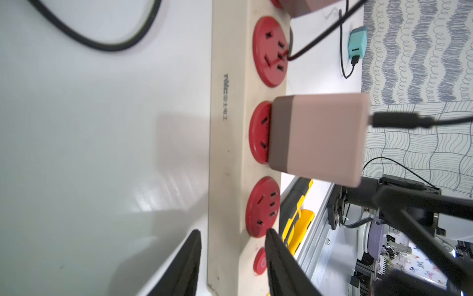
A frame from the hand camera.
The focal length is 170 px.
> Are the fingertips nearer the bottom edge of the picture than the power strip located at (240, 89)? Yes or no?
Yes.
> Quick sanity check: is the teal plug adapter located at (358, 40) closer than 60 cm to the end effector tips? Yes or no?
Yes.
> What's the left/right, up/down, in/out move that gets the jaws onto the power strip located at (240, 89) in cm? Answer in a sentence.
Getting the fingertips onto the power strip located at (240, 89) requires moving 0.3 cm to the right, 7.3 cm up and 2.6 cm forward.
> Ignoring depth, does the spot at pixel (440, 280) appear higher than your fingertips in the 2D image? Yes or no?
No.
